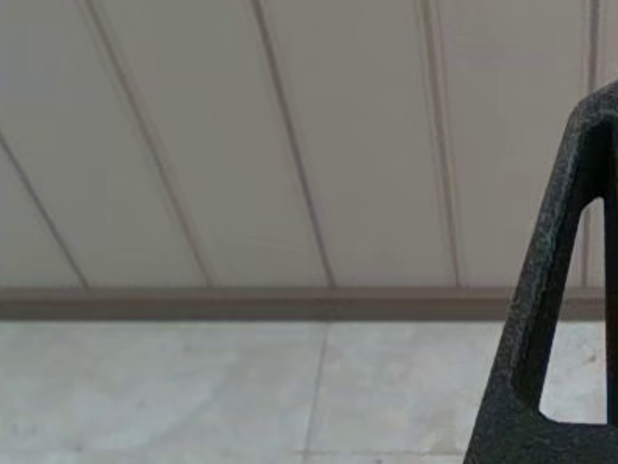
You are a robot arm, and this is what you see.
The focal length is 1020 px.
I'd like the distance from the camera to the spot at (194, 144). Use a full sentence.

From where the picture was taken, the spot at (194, 144) is about 0.861m away.

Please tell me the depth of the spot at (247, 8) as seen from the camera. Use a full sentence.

The range from the camera to the spot at (247, 8) is 0.740m.

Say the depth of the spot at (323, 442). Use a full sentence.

The depth of the spot at (323, 442) is 0.936m.

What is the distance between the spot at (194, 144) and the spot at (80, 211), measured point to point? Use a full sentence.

The direct distance between the spot at (194, 144) and the spot at (80, 211) works out to 0.143m.

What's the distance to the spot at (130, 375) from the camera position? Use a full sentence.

The distance between the camera and the spot at (130, 375) comes out to 1.014m.

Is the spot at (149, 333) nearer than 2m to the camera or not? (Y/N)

Y.

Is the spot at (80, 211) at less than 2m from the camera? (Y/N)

Y.

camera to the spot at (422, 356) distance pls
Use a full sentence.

The camera sees the spot at (422, 356) at a depth of 0.970m.

